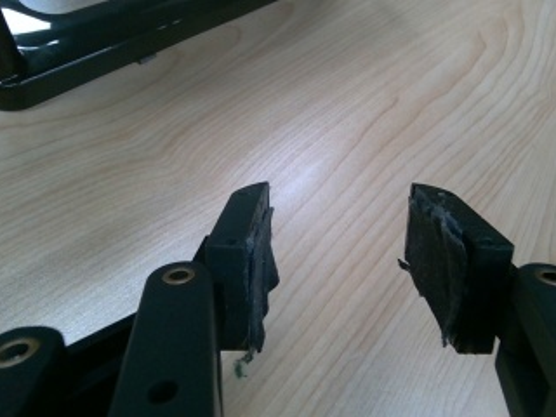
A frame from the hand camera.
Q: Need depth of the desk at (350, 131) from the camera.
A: 207 millimetres
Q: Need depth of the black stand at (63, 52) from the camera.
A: 168 millimetres
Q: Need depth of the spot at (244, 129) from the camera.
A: 188 millimetres
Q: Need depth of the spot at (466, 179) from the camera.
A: 212 millimetres
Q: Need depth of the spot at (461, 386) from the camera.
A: 154 millimetres
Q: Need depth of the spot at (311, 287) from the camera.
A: 158 millimetres
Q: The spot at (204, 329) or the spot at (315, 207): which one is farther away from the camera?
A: the spot at (315, 207)
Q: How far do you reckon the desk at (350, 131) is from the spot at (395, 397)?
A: 132 millimetres
